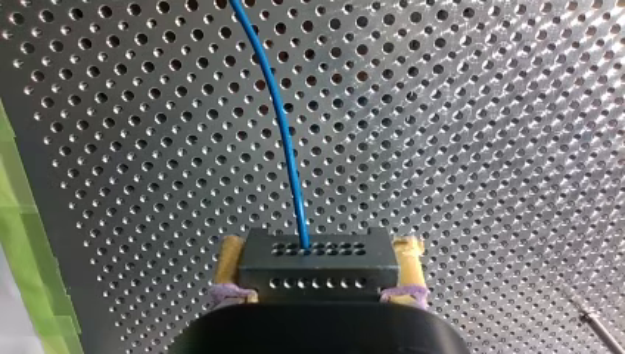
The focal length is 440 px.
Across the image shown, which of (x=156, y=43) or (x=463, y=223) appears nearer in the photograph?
(x=156, y=43)

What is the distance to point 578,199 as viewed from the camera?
0.430m

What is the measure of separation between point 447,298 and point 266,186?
9.36 inches

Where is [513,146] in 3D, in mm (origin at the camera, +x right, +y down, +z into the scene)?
(177, -38, 395)

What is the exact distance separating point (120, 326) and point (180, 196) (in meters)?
0.167

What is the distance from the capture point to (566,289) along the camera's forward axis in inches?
19.35

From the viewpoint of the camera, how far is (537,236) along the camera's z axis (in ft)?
1.470

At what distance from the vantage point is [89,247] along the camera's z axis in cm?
40.2

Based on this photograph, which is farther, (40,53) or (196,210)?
(196,210)

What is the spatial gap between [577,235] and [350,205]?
0.791ft

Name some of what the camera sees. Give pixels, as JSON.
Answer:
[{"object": "black connector", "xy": [317, 266]}]

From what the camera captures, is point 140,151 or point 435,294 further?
point 435,294

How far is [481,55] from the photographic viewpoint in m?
0.351

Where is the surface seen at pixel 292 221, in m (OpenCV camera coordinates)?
(-0.020, 0.030, 0.409)

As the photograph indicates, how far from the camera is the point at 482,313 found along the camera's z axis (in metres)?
0.498

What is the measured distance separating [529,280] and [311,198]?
263 millimetres

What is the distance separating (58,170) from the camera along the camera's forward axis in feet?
1.193

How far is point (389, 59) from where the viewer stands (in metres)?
0.348
